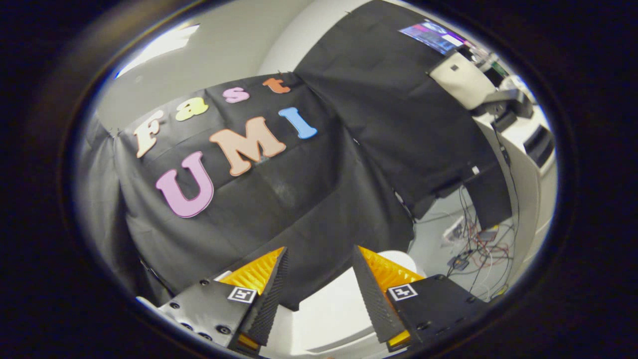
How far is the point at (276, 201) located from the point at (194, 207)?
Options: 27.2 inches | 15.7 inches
15.7 inches
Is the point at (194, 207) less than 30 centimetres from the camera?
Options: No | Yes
No
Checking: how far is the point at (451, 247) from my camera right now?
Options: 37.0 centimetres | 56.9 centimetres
56.9 centimetres
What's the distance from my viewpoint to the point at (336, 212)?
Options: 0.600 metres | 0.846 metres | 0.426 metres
0.846 metres
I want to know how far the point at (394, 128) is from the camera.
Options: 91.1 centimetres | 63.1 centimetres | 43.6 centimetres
91.1 centimetres
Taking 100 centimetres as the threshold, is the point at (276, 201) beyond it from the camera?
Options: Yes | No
No
